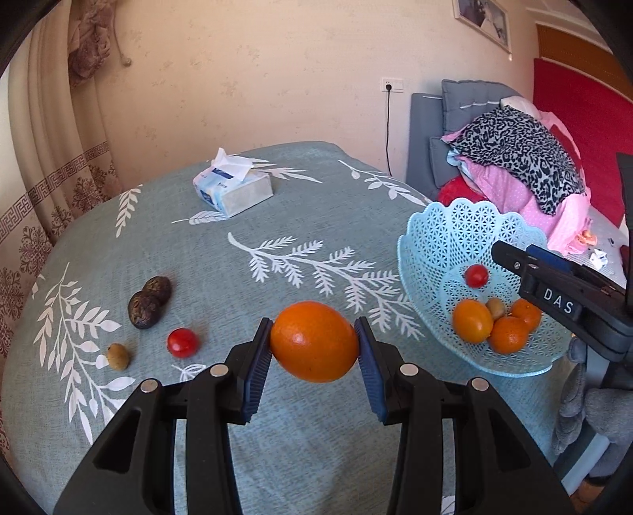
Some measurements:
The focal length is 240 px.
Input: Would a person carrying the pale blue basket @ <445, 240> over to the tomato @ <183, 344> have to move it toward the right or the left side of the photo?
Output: left
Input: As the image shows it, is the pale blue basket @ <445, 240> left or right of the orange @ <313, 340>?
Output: right
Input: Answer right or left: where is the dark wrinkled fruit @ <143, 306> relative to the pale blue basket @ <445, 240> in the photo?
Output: left
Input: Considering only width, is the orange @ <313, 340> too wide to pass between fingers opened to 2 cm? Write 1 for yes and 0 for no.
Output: 1
